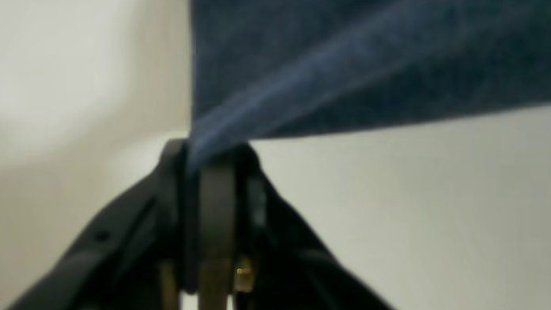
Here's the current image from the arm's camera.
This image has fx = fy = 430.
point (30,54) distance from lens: 22.0 centimeters.
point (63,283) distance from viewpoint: 6.5 centimeters.
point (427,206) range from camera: 17.1 centimeters.
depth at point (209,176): 9.4 centimeters.
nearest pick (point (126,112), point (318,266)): Point (318,266).
